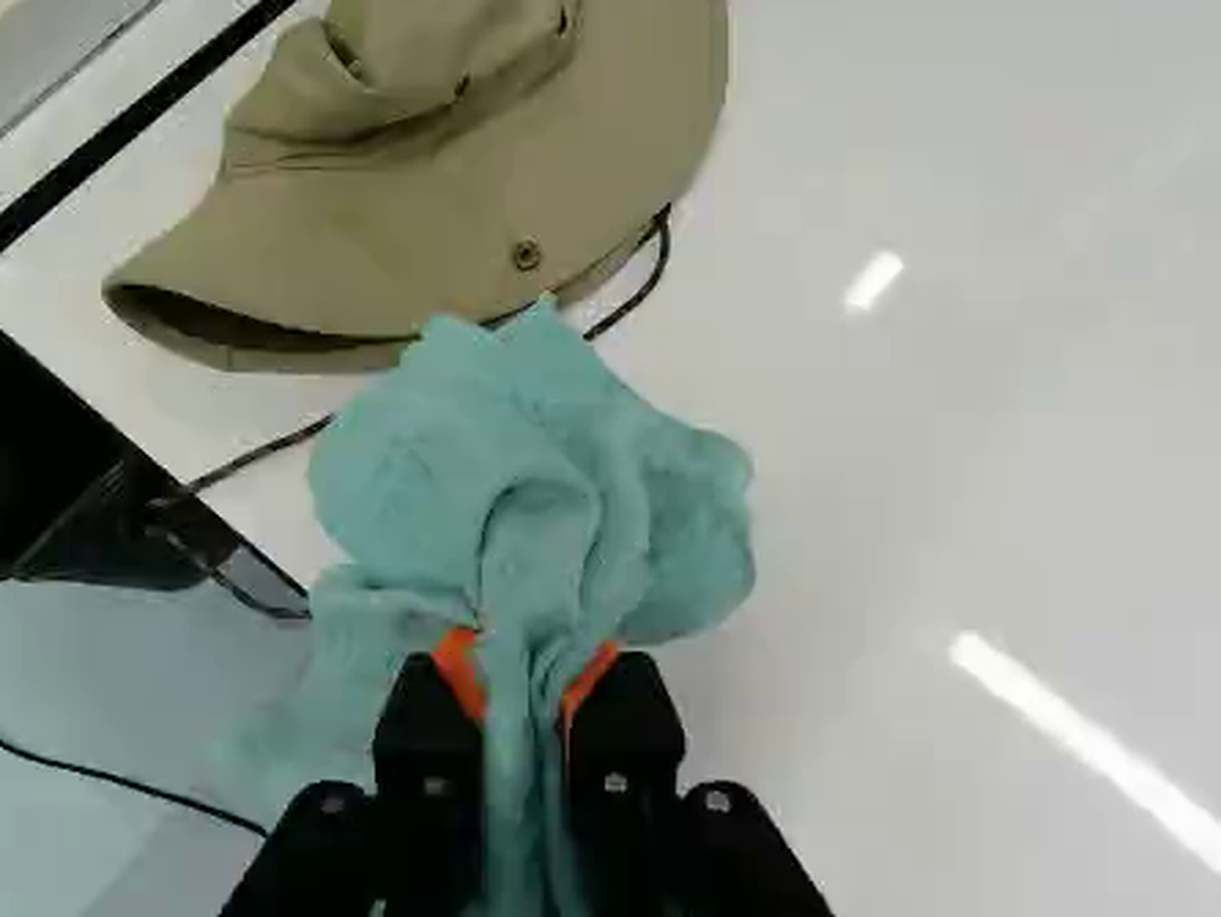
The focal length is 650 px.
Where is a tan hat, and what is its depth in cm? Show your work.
Location: (442, 195)
Edges: (314, 17), (643, 234)
Apparent size = √((643 − 314)² + (234 − 17)²) = 394 px
Physical size ≈ 14.8 cm
Distance = focal length × physical size / apparent size = 650 × 14.8 / 394 = 24.4 cm
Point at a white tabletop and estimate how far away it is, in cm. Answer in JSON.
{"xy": [937, 332], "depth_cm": 28.1}
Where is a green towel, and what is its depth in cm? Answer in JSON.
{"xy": [537, 485], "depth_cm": 14.9}
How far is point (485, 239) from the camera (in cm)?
26.9
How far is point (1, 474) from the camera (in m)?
0.704
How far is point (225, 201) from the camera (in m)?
0.250
